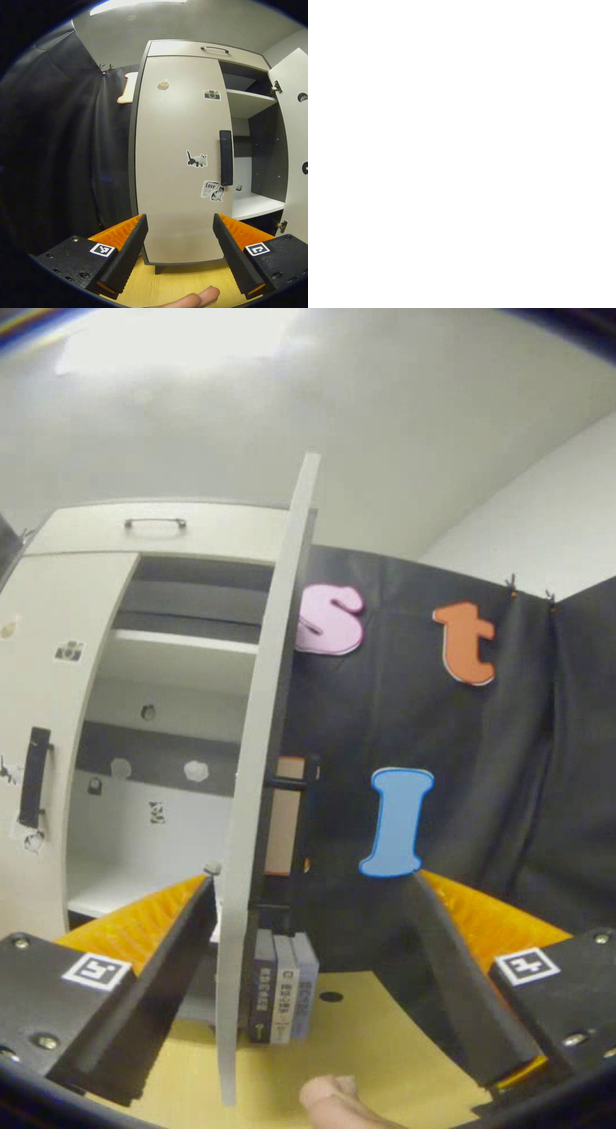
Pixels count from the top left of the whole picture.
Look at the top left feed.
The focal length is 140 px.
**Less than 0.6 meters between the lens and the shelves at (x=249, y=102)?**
yep

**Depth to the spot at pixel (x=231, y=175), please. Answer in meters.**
roughly 0.271 meters

